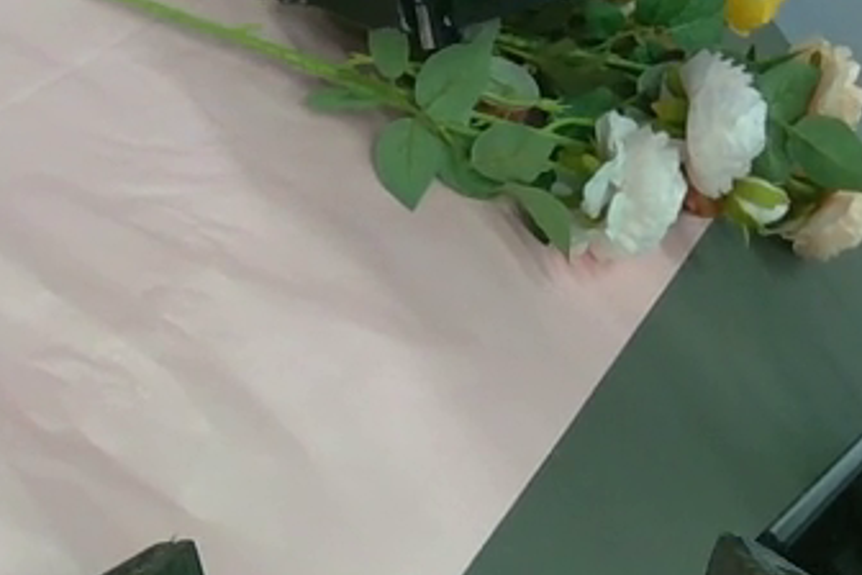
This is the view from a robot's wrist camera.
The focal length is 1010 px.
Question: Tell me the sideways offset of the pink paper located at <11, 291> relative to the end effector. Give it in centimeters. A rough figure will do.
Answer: left 16 centimeters

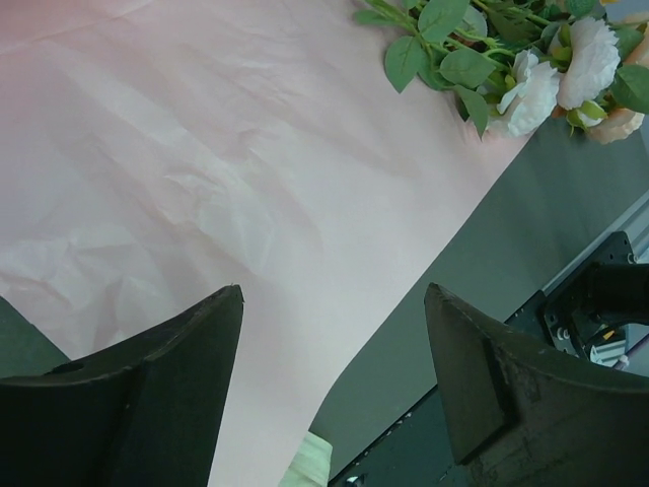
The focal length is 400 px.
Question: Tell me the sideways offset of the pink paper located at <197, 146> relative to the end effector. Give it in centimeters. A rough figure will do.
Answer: left 8 centimeters

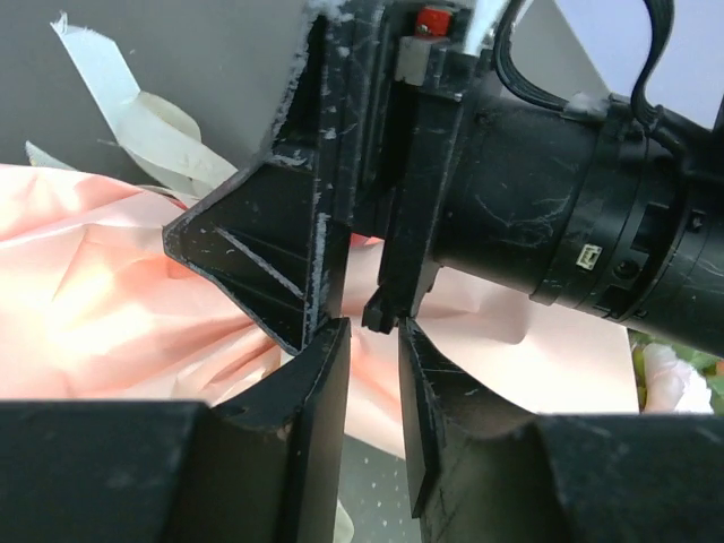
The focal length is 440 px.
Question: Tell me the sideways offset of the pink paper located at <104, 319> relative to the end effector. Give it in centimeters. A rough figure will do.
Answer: left 11 centimeters

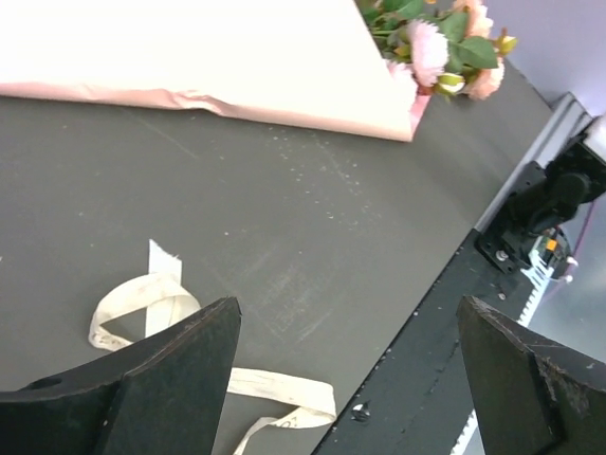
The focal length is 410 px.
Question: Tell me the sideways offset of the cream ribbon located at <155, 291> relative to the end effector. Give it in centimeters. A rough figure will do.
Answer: left 15 centimeters

